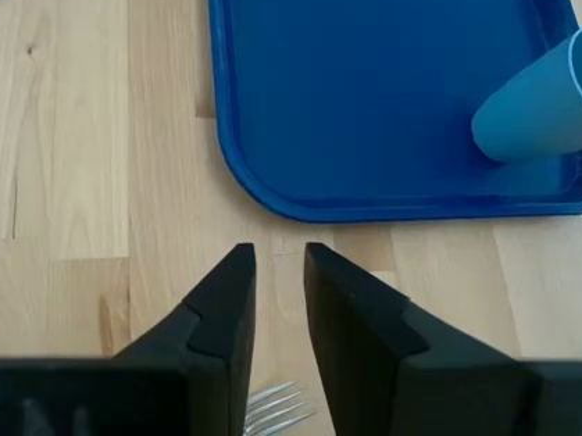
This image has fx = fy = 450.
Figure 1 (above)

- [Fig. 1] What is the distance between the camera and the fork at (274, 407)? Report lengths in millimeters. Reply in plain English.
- 288 mm.
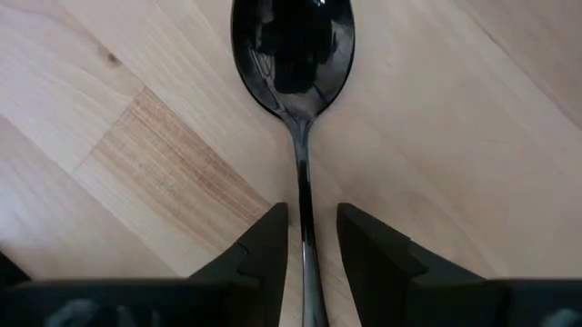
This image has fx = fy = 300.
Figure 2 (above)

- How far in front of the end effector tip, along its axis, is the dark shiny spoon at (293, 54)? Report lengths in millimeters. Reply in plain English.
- Around 7 mm forward.
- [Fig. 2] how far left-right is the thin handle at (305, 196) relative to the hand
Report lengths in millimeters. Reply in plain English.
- Looks like 6 mm left.
